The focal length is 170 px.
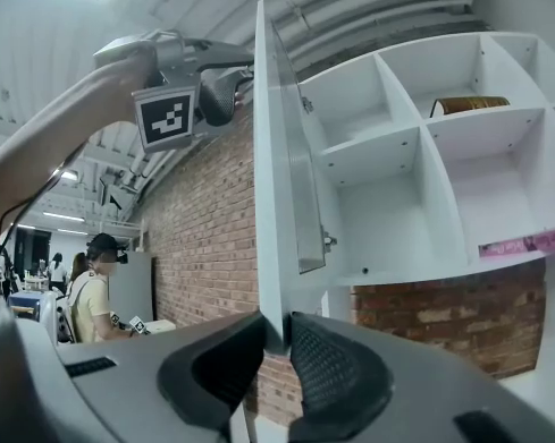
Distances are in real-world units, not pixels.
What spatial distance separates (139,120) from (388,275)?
1.352ft

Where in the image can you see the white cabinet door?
[276,171]

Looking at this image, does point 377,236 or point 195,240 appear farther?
point 195,240

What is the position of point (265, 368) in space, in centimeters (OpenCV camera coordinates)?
(-7.0, 79.2, 74.1)

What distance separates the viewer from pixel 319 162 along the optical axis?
1.461 ft

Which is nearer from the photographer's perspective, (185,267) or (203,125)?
(203,125)

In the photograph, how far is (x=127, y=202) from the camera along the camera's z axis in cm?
252.9

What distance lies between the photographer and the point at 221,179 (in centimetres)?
120.3

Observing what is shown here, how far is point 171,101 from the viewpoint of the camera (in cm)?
11.7

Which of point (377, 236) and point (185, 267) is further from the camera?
point (185, 267)

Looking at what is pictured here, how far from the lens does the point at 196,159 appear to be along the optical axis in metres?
1.519

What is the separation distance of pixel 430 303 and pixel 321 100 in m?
0.824

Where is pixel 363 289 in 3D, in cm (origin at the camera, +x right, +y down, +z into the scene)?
(32.2, 25.2, 56.9)

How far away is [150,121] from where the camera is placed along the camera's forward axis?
11.8 cm

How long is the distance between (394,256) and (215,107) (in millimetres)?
586

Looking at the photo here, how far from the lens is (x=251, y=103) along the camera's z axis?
1.188 metres

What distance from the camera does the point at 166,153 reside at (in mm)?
1569

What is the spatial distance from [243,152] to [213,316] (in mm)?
1136
